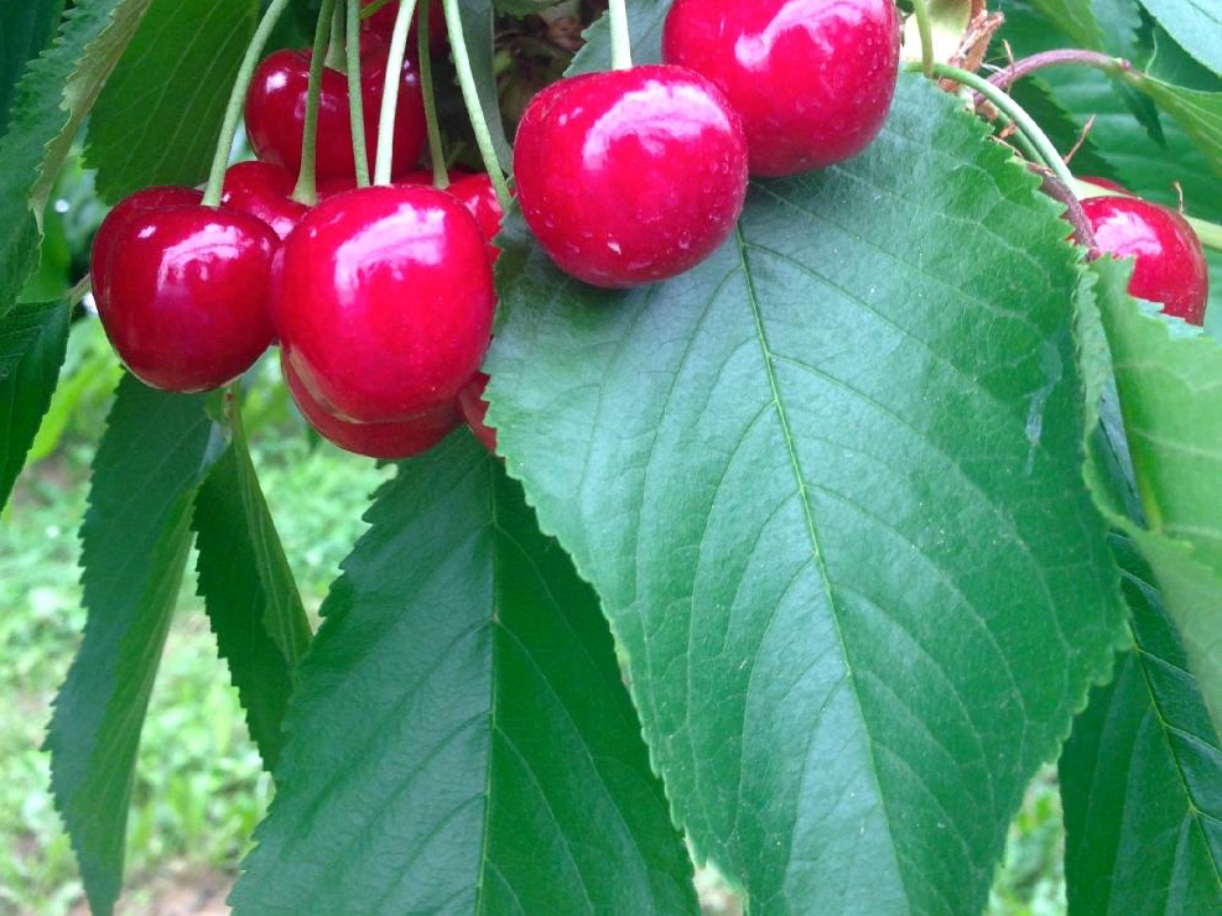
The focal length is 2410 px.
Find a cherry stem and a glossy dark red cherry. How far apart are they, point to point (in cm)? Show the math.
Cherry stem: pixel (248, 73), depth ≈ 28.0 cm
Glossy dark red cherry: pixel (795, 58), depth ≈ 24.1 cm
Difference in the image plane ≈ 5.9 cm
Depth difference = 28.0 - 24.1 = 3.9 cm
Distance = √(difference in the image plane² + depth difference²) = √(5.9² + 3.9²) = 7.1 cm
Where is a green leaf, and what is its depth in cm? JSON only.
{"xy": [838, 532], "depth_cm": 23.8}
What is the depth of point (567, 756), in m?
0.294
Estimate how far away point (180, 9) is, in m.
0.308
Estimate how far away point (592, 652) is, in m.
0.297
